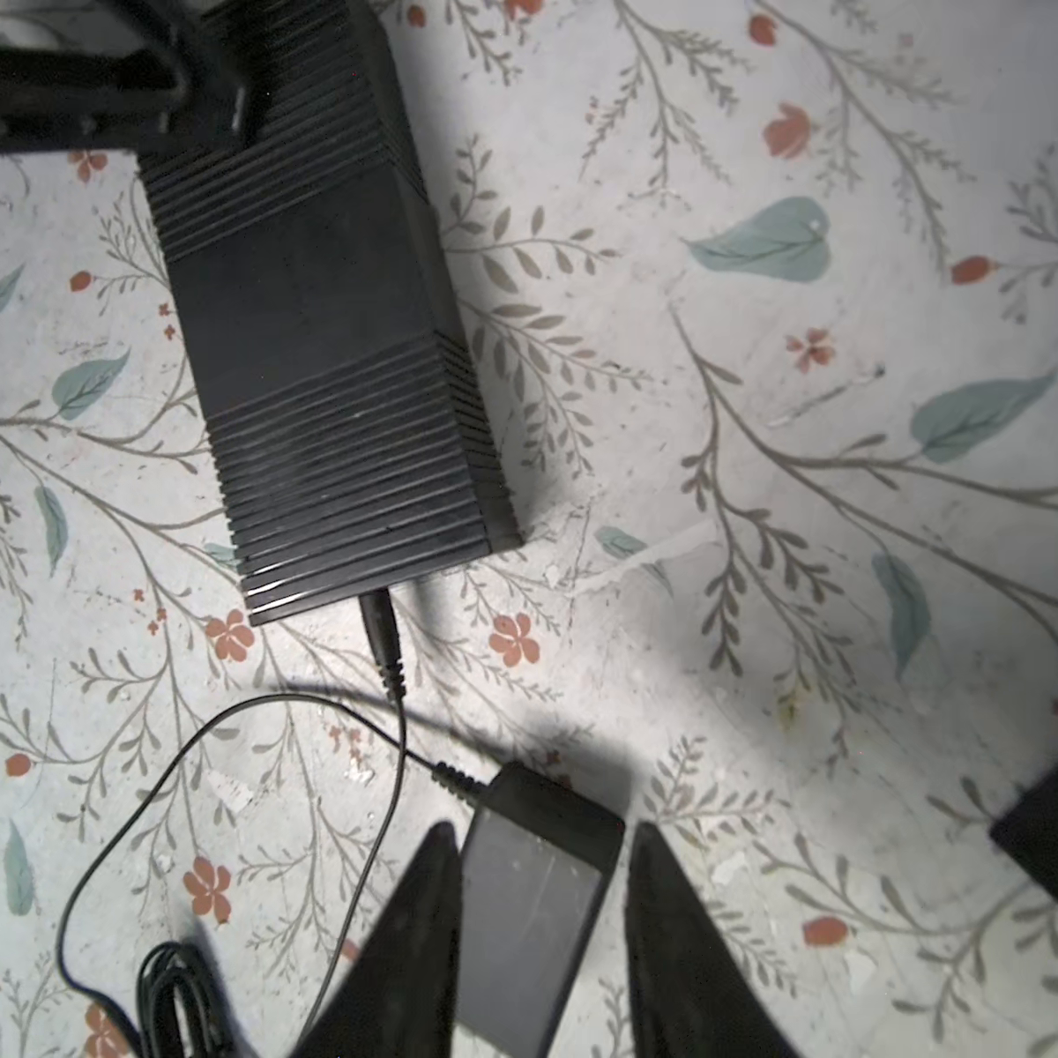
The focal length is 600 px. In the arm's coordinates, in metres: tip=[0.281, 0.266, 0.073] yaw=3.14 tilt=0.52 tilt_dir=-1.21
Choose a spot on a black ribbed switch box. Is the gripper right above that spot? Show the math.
Black ribbed switch box: at (366, 497)
Going straight down, the gripper lands at: (586, 722)
Offset right in the image ≈ -0.048 m
Offset up in the image ≈ 0.055 m
Image right, in the arm's axes = (cos(yaw), sin(yaw)) = (cos(3.14), sin(3.14)) = (-1.000, 0.002)
Image up, in the arm's axes = (-sin(yaw), cos(yaw)) = (-0.002, -1.000)
Move = offset right · image right + offset up · image up = -0.048 · (-1.000, 0.002) + 0.055 · (-0.002, -1.000) = (0.048, -0.055) m
New position = tip + move = (0.281, 0.266) + (0.048, -0.055) = (0.329, 0.211) m
Distance to move = √(0.048² + (-0.055)²) = 0.073 m
Lined up (within 0.02 m)? 0.073 ≥ 0.02, so no
